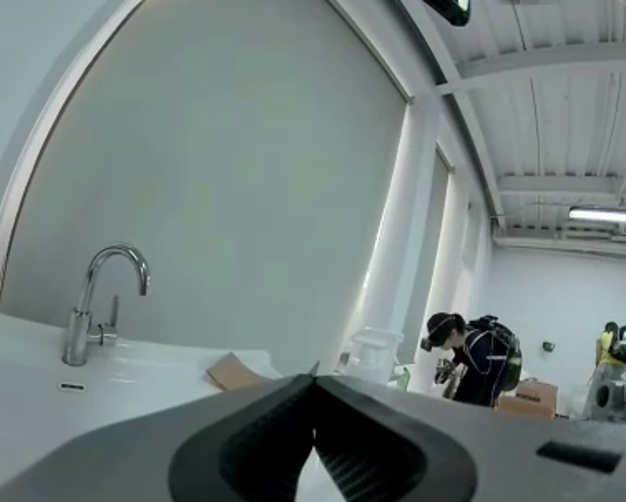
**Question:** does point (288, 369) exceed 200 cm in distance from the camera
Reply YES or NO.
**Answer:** NO

